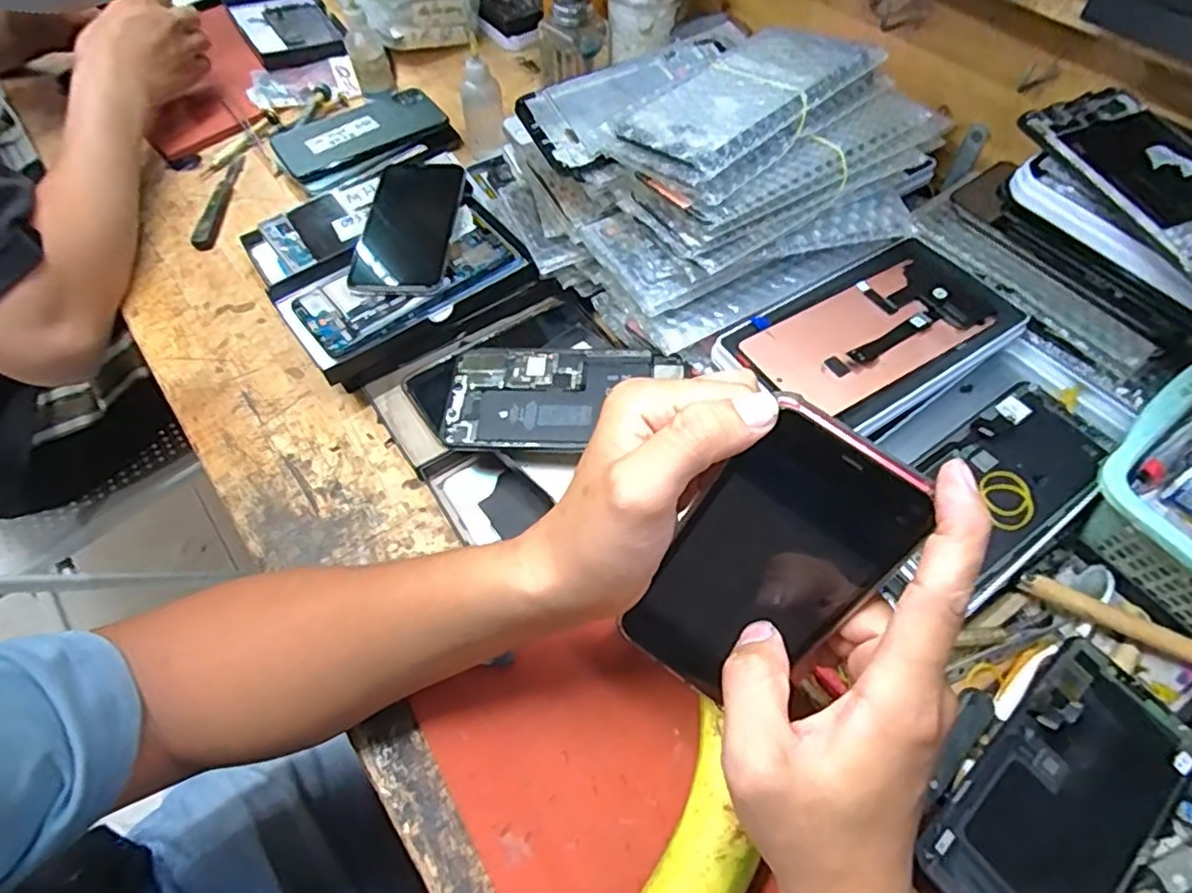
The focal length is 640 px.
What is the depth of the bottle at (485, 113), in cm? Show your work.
Endpoints: (475, 55), (489, 156)
Actual size ≈ 9.3 cm
Size in the image = √((489 − 475)² + (156 − 55)²) = 102 px
Distance from the camera = focal length × actual size / size in the image = 640 × 9.3 / 102 = 58.4 cm
